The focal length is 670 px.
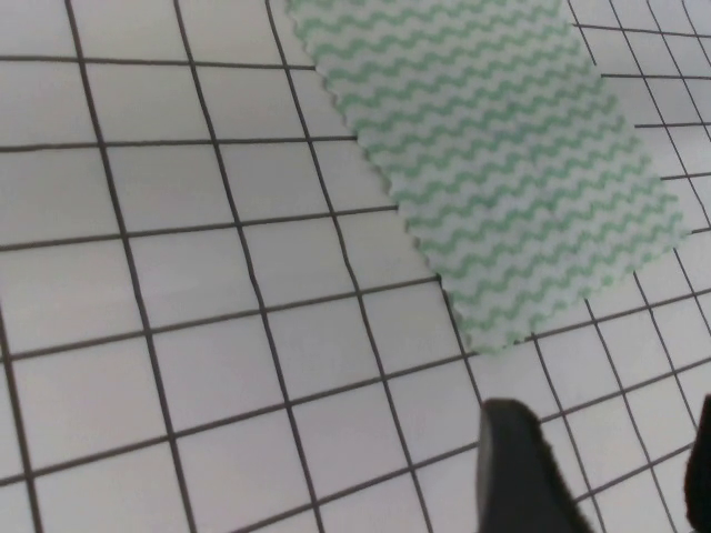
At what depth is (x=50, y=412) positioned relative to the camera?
9.15 inches

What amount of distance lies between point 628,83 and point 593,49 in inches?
1.34

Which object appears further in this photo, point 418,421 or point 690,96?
point 690,96

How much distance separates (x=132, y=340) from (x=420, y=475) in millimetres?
132

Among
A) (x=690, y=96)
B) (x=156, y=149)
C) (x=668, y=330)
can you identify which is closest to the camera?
(x=156, y=149)

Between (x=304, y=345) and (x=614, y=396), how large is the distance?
0.583 feet

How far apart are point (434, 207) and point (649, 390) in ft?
0.517

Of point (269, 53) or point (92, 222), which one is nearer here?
point (92, 222)

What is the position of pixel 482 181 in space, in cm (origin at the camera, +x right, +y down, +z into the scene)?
(7.2, -5.2, 36.9)

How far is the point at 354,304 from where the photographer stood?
304 millimetres

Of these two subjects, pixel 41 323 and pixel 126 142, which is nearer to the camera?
pixel 41 323

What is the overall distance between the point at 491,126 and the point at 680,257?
0.498 ft

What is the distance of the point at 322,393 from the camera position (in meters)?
0.281

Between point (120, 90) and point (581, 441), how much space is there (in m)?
0.272

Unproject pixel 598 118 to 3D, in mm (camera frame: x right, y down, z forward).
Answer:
(159, -103, 437)

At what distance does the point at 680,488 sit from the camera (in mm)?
357

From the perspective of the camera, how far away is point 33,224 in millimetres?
252

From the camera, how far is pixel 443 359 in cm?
31.5

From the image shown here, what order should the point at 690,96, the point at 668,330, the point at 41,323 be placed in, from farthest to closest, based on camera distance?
the point at 690,96 > the point at 668,330 > the point at 41,323

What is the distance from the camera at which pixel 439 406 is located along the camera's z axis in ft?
1.002

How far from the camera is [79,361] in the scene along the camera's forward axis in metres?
0.242

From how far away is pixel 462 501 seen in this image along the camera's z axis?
0.294 m

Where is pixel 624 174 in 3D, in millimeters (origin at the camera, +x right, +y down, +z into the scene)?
(173, -65, 429)
